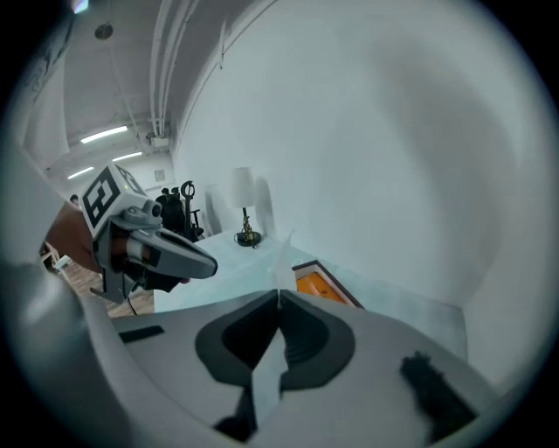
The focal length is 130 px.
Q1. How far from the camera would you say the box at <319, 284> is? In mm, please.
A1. The depth is 300 mm.

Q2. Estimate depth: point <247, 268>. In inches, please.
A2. Around 19.7 in.

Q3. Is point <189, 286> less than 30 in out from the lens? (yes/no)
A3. yes

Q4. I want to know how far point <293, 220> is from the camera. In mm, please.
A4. I'd estimate 576 mm.

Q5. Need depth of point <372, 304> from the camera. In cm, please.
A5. Approximately 29.3 cm.

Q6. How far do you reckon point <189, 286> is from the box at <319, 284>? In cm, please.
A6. It comes to 45.0 cm.

